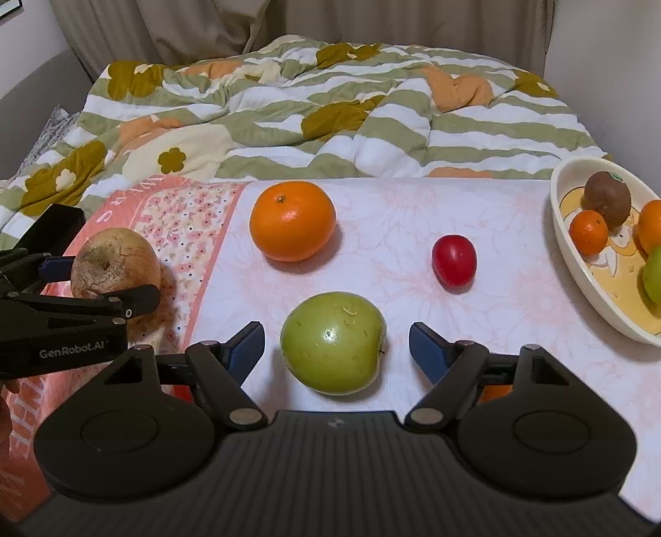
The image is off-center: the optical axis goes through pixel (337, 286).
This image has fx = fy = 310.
Operator: Output the position of the green apple relative to the camera: x, y, z in centimetres, axes x right, y up, z backward.
Robot: (-0.1, -3.9, -11.5)
